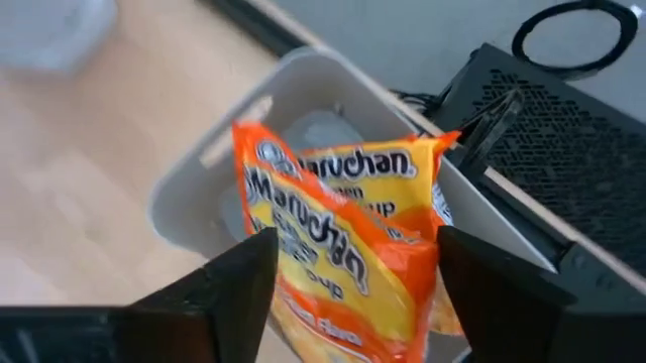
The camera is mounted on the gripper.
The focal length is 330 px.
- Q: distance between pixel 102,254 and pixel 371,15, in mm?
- 290 mm
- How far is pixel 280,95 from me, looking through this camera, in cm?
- 19.7 cm
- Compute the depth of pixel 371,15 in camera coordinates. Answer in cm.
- 26.8 cm
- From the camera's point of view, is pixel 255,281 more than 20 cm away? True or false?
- False
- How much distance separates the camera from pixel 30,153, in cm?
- 26.3 cm
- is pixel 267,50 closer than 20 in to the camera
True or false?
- True
